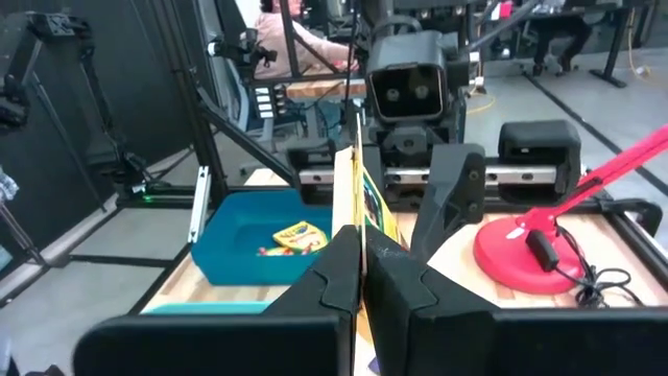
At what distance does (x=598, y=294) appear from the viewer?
42.3 centimetres

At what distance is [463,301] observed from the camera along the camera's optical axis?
6.1 centimetres

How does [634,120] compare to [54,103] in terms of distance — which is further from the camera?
[634,120]

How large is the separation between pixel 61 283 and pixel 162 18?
77.90 inches

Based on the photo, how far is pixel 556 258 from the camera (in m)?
0.443

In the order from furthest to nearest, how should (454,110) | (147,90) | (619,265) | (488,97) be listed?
1. (488,97)
2. (147,90)
3. (619,265)
4. (454,110)

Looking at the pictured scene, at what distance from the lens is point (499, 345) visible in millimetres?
36

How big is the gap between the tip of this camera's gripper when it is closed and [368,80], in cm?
13.9

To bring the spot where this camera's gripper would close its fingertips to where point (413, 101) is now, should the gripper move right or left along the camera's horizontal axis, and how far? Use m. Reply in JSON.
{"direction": "right", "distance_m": 0.044}

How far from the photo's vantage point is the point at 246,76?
1.789 m

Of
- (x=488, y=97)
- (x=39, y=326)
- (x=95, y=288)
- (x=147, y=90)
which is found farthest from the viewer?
(x=488, y=97)

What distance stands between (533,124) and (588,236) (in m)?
0.465

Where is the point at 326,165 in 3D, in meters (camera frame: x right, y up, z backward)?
(-0.004, 0.015, -0.264)

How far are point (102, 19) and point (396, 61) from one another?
3.088 metres

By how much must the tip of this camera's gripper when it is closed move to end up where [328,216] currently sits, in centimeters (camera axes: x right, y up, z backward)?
(-1.7, -4.1, -54.3)

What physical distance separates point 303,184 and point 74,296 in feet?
6.866

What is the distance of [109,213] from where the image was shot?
2544 millimetres

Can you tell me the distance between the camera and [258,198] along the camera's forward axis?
0.664 metres

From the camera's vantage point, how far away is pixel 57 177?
7.254 feet

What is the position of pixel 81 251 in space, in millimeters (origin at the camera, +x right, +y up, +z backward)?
(-1587, -420, -2143)

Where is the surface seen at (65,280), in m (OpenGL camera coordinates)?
(-1.501, -0.537, -1.897)

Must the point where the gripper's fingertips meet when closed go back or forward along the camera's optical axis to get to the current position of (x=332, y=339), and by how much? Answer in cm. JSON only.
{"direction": "back", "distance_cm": 7.5}

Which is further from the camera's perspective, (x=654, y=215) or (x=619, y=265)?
(x=654, y=215)

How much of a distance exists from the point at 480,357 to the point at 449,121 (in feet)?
0.684

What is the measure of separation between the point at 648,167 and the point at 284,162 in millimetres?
2745

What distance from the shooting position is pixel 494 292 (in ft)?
1.540

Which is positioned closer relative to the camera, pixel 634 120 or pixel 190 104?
pixel 190 104
